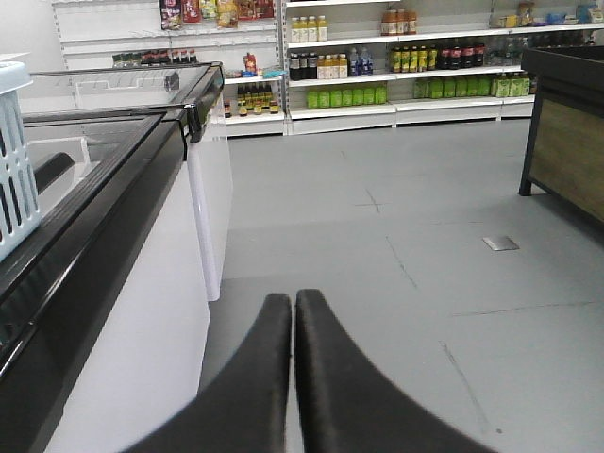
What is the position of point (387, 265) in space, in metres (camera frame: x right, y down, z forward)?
(0.404, 0.252, 1.940)

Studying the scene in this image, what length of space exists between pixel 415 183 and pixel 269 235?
1.03m

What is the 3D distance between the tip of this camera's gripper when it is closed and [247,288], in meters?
1.74

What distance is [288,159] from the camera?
3328mm

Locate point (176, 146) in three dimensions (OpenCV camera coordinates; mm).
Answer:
(-203, -105, 832)

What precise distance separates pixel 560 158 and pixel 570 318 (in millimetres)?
909

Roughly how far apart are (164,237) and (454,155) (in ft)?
9.31

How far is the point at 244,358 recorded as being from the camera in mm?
86

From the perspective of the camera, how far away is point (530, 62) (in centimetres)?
222.9

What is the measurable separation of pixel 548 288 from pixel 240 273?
3.893 feet

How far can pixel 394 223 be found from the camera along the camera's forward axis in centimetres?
229.7

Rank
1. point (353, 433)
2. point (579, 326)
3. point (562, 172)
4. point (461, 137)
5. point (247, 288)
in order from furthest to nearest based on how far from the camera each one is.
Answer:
1. point (461, 137)
2. point (562, 172)
3. point (247, 288)
4. point (579, 326)
5. point (353, 433)

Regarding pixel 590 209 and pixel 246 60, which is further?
pixel 246 60

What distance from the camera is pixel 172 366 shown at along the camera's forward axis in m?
0.79

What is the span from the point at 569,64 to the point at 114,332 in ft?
6.91

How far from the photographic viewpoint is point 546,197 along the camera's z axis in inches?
97.53

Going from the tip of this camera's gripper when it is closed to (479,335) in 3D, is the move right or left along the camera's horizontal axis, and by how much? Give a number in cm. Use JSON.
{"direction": "right", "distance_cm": 61.4}

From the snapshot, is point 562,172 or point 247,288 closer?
point 247,288

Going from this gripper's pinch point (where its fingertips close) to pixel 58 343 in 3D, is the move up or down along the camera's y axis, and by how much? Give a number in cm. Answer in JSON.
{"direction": "down", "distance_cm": 7.0}

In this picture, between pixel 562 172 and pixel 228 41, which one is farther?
pixel 228 41

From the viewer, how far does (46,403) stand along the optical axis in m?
0.31

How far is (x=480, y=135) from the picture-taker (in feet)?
11.90

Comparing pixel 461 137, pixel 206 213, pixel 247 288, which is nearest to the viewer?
pixel 206 213

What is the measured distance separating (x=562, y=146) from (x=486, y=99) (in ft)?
6.61

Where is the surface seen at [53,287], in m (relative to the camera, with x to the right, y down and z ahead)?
(-0.178, 0.062, 0.352)

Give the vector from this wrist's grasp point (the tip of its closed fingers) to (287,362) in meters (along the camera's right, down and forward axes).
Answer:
(-0.001, 0.002, -0.025)

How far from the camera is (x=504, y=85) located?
3954 millimetres
